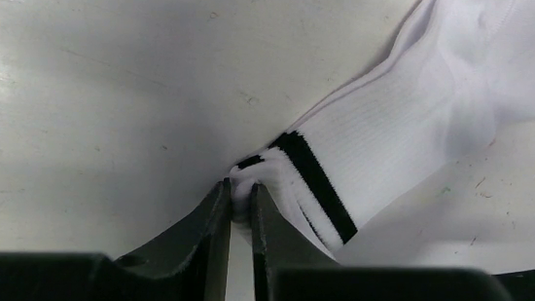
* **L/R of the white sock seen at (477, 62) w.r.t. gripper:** Right
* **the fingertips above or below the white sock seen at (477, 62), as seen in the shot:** Below
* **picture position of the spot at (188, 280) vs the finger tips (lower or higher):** Lower
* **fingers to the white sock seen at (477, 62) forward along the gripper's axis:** 7 centimeters
